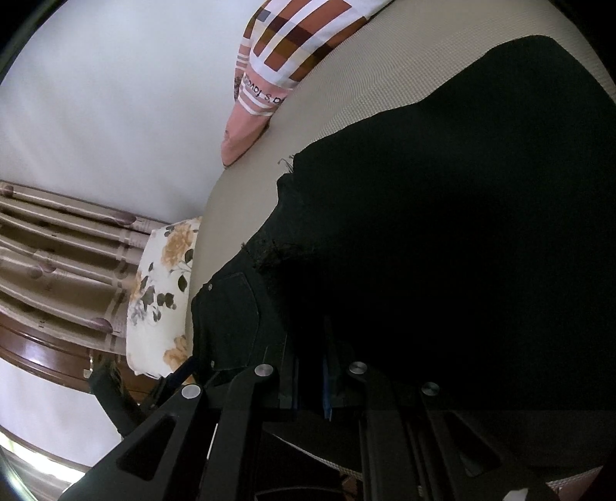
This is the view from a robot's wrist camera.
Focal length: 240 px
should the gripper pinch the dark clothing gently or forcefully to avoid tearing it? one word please gently
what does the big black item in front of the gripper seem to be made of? it looks like it's made of dark woven fabric, maybe denim.
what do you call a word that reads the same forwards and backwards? a palindrome
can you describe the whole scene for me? a dark gripper is reaching over a large piece of black clothing spread on a beige surface. a floral pillow and a striped, patterned piece of fabric sit farther back near a pale wall, with gathered curtains off to the left.
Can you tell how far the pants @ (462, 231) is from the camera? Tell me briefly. 4 inches from the camera.
